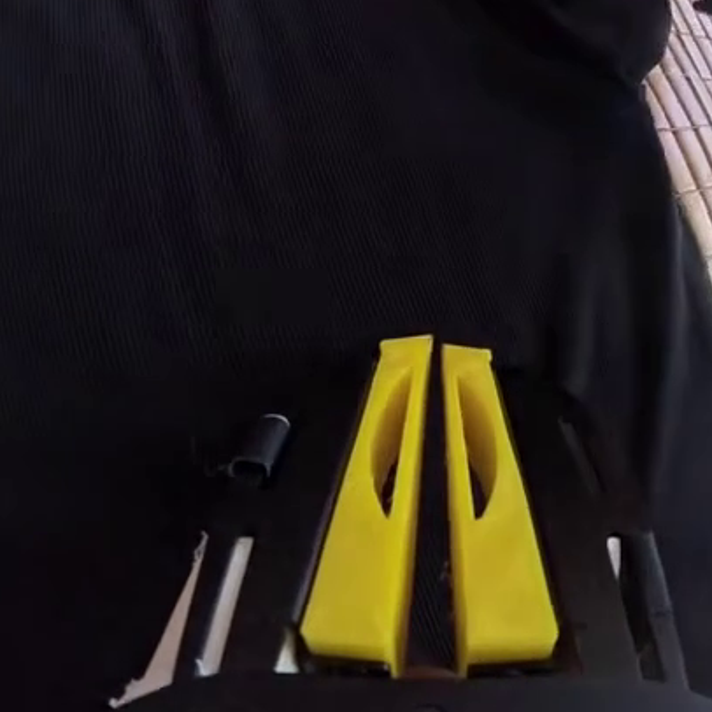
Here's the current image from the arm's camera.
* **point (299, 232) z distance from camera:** 18.4 cm
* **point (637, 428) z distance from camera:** 21.8 cm
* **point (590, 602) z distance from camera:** 6.1 cm
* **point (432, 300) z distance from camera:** 19.6 cm
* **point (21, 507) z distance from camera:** 14.8 cm
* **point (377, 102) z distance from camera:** 19.8 cm
